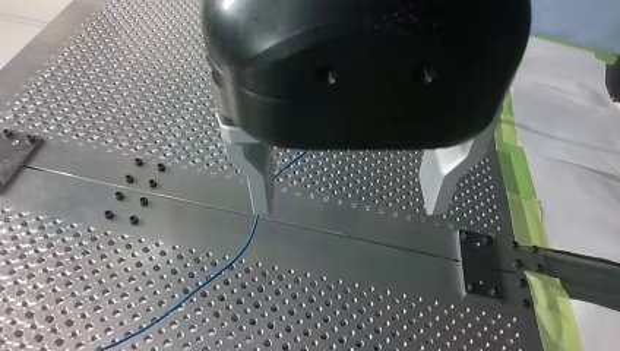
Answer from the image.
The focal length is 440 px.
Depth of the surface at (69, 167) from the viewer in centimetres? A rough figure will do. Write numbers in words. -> fifty-seven centimetres
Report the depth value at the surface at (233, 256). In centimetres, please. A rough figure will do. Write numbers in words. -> fifty-three centimetres
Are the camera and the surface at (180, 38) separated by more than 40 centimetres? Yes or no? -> yes
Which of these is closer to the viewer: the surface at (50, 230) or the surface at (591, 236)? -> the surface at (50, 230)
